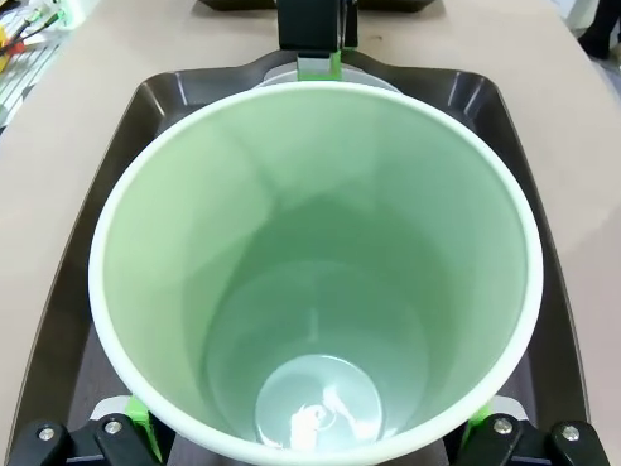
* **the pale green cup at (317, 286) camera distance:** 17 cm
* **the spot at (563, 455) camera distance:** 8 cm
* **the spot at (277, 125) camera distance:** 12 cm
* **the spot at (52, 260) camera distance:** 28 cm
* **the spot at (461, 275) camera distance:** 12 cm
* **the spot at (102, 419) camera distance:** 9 cm
